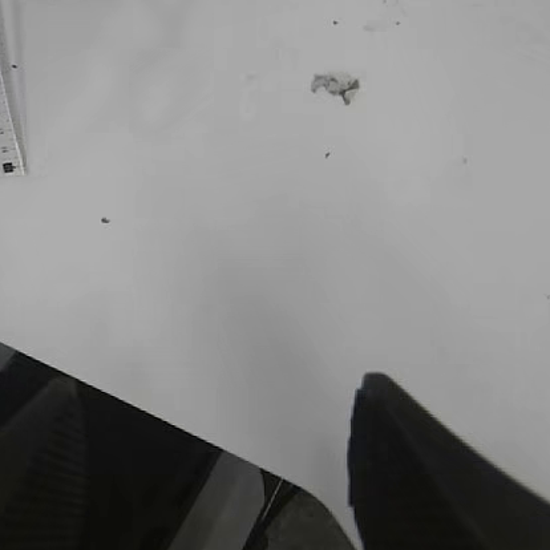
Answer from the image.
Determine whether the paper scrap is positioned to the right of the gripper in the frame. Yes
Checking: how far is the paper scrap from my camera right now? 0.335 m
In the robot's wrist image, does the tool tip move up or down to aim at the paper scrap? Up
